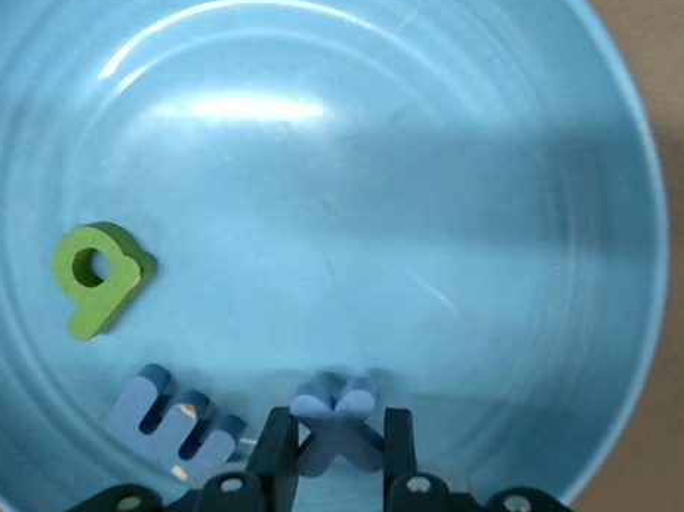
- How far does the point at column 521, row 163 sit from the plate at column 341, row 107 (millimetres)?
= 49
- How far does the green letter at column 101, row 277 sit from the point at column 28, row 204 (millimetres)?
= 28
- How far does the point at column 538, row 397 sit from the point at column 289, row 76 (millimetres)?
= 108
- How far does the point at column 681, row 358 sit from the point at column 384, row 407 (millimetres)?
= 85
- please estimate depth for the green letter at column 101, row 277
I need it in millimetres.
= 167
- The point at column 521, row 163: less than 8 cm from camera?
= No
